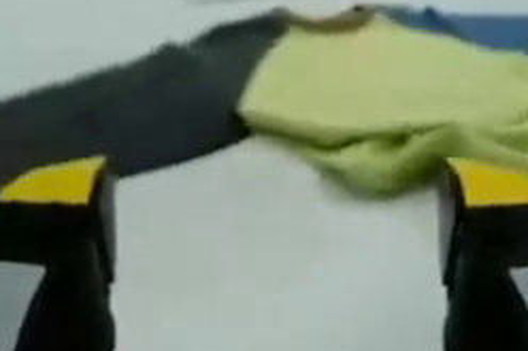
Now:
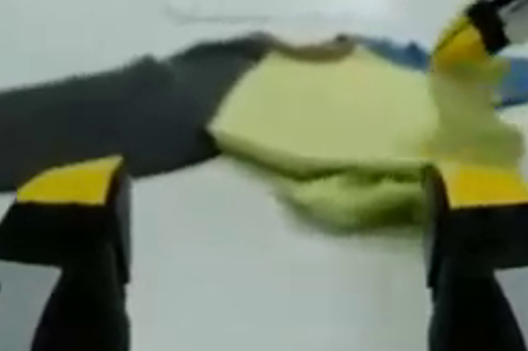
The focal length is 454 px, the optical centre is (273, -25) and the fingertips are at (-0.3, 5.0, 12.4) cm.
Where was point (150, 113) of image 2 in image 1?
[176, 100]
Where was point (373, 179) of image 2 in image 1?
[402, 142]
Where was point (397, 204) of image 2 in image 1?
[429, 162]
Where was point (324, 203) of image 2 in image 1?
[358, 168]
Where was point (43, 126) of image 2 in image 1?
[72, 123]
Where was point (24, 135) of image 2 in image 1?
[47, 135]
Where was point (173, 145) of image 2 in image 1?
[202, 129]
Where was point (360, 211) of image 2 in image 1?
[395, 173]
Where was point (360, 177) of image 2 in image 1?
[390, 141]
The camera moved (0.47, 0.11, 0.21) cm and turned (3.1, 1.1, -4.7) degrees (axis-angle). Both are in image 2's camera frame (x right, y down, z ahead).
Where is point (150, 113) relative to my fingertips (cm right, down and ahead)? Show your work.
In image 1: (176, 100)
Lens distortion: too large to triangulate
Estimated depth ≈ 34.3 cm
Right of the camera ≈ -9.9 cm
Down from the camera ≈ 11.1 cm
Offset = (right, down, depth) − fingertips = (-9.9, 11.1, 34.3) − (-0.3, 5.0, 12.4) = (-9.6, 6.1, 21.9) cm
Would the fingertips close on that exact spot? no
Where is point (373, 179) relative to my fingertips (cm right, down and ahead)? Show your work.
In image 1: (402, 142)
Lens distortion: too large to triangulate
Estimated depth ≈ 29.3 cm
Right of the camera ≈ 7.1 cm
Down from the camera ≈ 14.5 cm
Offset = (right, down, depth) − fingertips = (7.1, 14.5, 29.3) − (-0.3, 5.0, 12.4) = (7.4, 9.5, 16.9) cm
Would the fingertips close on that exact spot? no
